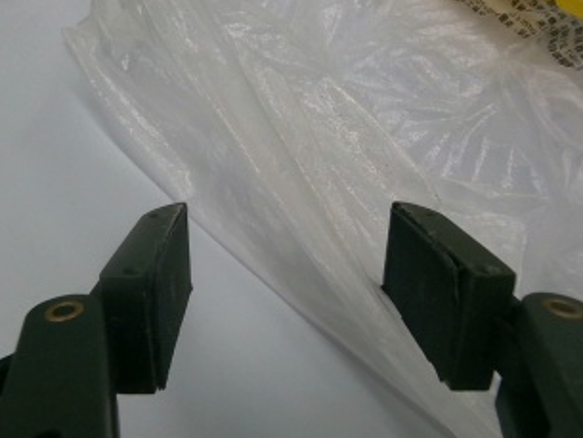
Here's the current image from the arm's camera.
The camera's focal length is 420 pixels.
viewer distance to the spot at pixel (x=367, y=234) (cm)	15.0
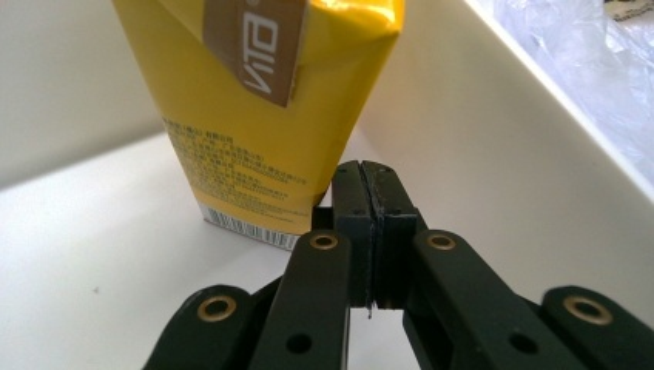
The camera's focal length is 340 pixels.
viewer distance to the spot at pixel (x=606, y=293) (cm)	9.2
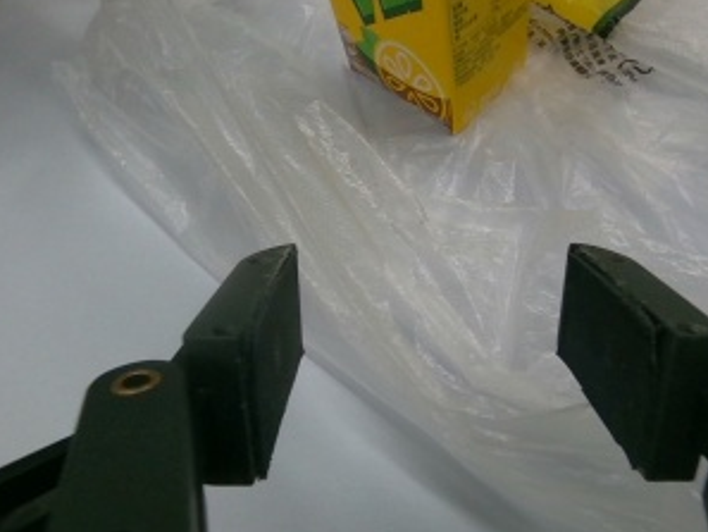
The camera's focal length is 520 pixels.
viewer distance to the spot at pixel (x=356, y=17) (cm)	18.9
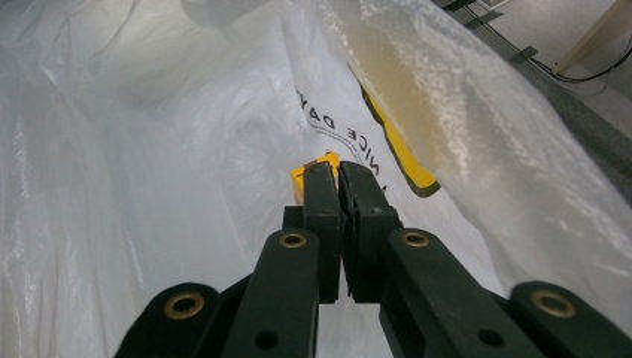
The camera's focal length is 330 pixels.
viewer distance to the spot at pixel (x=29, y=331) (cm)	30.1
